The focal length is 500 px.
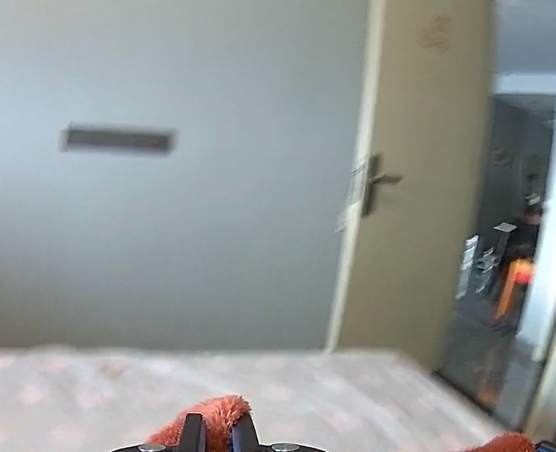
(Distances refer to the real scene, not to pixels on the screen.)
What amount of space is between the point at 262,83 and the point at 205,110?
25.8 cm

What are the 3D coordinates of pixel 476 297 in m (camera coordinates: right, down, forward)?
(1.747, 0.569, 4.171)

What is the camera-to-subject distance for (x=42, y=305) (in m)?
1.831

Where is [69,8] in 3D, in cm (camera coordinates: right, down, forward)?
(-77.4, -88.2, 172.8)

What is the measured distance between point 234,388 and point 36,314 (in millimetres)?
1096

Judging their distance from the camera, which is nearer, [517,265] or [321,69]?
[321,69]

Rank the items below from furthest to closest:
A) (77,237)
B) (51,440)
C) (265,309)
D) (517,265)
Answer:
(517,265) > (265,309) > (77,237) > (51,440)

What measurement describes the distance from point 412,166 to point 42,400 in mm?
1761

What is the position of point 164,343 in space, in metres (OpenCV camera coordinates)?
(-0.470, 0.482, 2.016)

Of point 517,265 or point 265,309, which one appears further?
point 517,265

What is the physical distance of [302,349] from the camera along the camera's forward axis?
219.8 centimetres

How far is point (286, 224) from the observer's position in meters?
2.114

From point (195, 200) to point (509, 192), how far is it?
3.263m

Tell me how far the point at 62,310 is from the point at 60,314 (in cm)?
1.8

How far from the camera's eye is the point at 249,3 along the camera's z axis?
195.5 centimetres

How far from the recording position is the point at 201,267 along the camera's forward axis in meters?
2.037

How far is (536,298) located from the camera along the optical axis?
3.047 metres

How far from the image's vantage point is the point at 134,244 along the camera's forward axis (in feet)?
6.377

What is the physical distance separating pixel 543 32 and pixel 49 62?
3.224 metres

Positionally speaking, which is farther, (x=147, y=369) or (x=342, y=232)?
(x=342, y=232)

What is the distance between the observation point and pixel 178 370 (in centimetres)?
118.5

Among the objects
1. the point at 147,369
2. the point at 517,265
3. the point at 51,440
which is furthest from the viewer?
the point at 517,265

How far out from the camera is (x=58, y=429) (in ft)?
2.770
